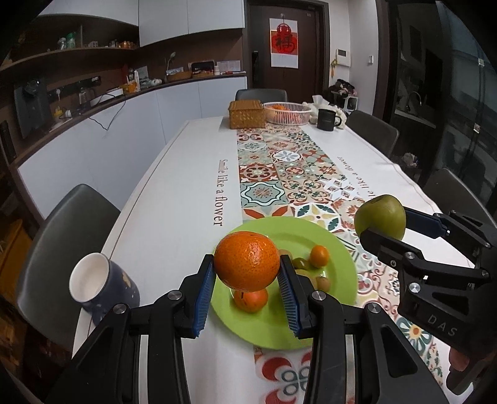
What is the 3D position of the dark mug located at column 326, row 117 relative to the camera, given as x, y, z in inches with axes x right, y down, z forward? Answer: [14.6, -17.1, 29.4]
